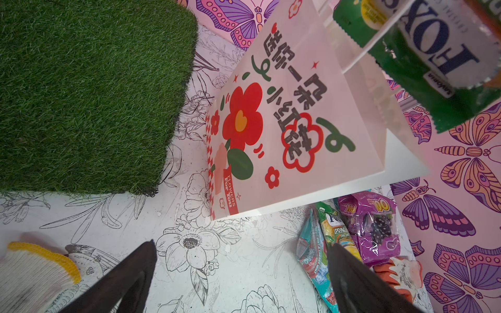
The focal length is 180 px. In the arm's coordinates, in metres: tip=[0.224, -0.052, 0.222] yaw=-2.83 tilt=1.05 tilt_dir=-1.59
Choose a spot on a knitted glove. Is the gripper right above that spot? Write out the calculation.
Knitted glove: at (35, 270)
Going straight down, the gripper lands at: (170, 253)
Gap right in the picture ≈ -0.136 m
Gap up in the picture ≈ -0.016 m
Picture right, in the arm's axes = (cos(yaw), sin(yaw)) = (cos(-2.83), sin(-2.83)) = (-0.952, -0.307)
Picture up, in the arm's axes = (-sin(yaw), cos(yaw)) = (0.307, -0.952)
Move = gap right × picture right + gap up × picture up = -0.136 × (-0.952, -0.307) + (-0.016) × (0.307, -0.952) = (0.125, 0.057) m
New position = tip + move = (0.224, -0.052) + (0.125, 0.057) = (0.349, 0.005) m
Distance to move = √(0.125² + 0.057²) = 0.137 m
Lined up (within 0.02 m)? 0.137 ≥ 0.02, so no
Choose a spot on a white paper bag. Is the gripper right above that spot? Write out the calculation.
White paper bag: at (285, 122)
Going straight down, the gripper lands at: (170, 253)
Gap right in the picture ≈ 0.051 m
Gap up in the picture ≈ 0.104 m
Picture right, in the arm's axes = (cos(yaw), sin(yaw)) = (cos(-2.83), sin(-2.83)) = (-0.952, -0.307)
Picture up, in the arm's axes = (-sin(yaw), cos(yaw)) = (0.307, -0.952)
Move = gap right × picture right + gap up × picture up = 0.051 × (-0.952, -0.307) + 0.104 × (0.307, -0.952) = (-0.017, -0.115) m
New position = tip + move = (0.224, -0.052) + (-0.017, -0.115) = (0.207, -0.167) m
Distance to move = √((-0.017)² + (-0.115)²) = 0.116 m
Lined up (within 0.02 m)? 0.116 ≥ 0.02, so no
